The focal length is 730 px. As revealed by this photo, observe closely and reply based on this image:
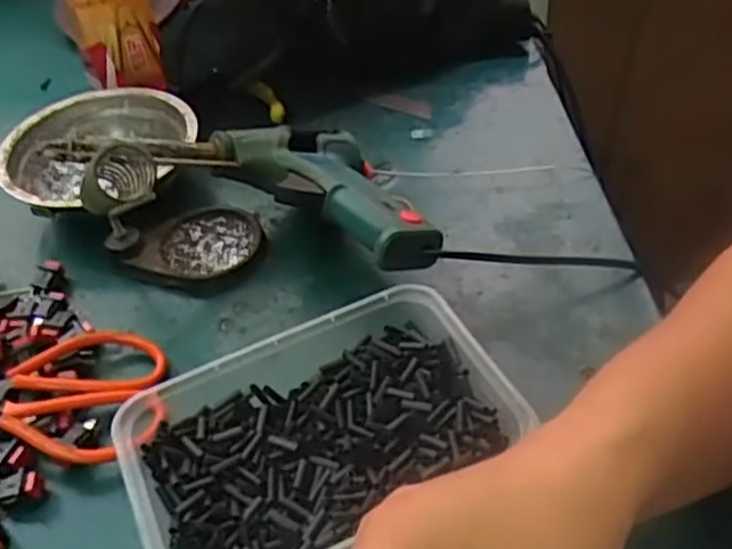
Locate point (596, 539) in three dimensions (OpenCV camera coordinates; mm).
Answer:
(68, 78, 215)

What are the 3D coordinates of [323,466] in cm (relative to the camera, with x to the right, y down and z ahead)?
(-1.9, 8.7, 33.5)

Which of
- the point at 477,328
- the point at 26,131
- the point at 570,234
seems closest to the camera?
the point at 477,328

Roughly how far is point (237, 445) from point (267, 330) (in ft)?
0.29

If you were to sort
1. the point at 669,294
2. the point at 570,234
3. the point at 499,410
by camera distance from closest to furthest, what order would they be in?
the point at 499,410 < the point at 570,234 < the point at 669,294

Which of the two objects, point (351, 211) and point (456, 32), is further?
point (456, 32)

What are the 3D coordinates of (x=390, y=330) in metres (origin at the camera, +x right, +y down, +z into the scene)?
(0.012, 0.028, 0.368)

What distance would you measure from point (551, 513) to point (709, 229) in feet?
2.97

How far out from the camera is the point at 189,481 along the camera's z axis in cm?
32.0

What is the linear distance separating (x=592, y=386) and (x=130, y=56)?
434 millimetres

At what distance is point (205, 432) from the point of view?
338mm

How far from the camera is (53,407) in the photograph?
0.36 m

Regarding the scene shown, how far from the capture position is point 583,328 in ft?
1.29

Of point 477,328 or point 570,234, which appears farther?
point 570,234

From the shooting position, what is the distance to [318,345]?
1.189ft

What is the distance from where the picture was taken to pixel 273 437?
0.34 metres

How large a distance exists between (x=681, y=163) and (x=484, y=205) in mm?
584

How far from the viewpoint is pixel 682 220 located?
99.5 centimetres

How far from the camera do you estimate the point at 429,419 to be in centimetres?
33.5

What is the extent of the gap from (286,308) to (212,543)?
0.488 ft

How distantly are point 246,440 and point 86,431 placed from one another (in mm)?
84

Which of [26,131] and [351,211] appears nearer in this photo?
[351,211]

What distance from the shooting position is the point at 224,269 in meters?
0.44
